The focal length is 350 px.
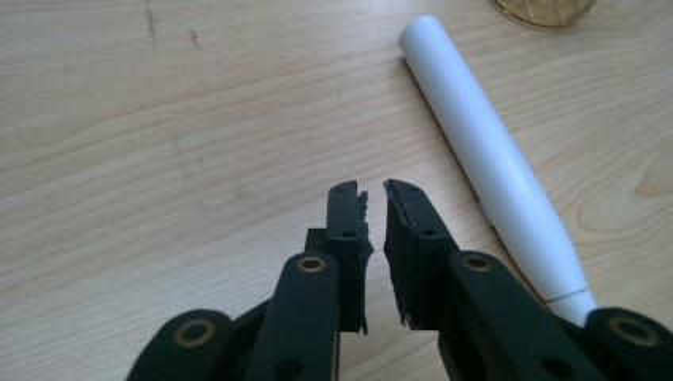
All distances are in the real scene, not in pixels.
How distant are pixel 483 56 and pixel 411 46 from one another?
5.5cm

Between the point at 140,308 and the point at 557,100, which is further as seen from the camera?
the point at 557,100

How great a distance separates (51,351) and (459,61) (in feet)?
0.681

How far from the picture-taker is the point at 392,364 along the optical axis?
0.416 ft

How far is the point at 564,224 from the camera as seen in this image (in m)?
0.161

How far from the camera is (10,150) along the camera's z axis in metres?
0.149

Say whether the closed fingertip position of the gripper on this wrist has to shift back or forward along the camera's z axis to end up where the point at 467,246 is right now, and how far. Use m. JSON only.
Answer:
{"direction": "forward", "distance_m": 0.037}

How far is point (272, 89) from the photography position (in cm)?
17.9

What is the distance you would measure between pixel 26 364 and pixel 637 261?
0.809 feet

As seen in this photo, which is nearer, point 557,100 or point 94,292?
point 94,292

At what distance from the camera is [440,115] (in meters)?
0.173

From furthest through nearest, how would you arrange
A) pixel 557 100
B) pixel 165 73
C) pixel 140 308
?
pixel 557 100, pixel 165 73, pixel 140 308

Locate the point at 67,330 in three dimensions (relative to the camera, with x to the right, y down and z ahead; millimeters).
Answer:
(-95, 49, 120)

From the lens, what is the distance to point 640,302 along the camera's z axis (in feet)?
0.485

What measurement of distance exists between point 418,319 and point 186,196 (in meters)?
0.111

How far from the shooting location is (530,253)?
0.143 m

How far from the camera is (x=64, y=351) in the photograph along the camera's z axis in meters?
0.117

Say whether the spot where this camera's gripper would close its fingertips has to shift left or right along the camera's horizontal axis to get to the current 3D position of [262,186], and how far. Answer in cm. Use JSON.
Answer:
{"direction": "left", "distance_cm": 4.3}

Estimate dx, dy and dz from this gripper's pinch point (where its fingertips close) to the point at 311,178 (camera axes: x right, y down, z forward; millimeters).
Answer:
(-21, -13, 44)

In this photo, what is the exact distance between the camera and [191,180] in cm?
15.1

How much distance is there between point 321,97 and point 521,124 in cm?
11.0

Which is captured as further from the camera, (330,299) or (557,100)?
(557,100)

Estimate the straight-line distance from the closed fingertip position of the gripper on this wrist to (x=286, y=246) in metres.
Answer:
0.045

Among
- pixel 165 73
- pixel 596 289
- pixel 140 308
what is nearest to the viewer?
pixel 140 308

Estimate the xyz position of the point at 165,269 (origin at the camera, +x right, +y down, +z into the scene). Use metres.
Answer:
(-0.066, 0.030, 0.133)

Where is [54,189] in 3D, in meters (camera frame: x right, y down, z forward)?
(-0.118, 0.000, 0.143)

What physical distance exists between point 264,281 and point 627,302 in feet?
0.508
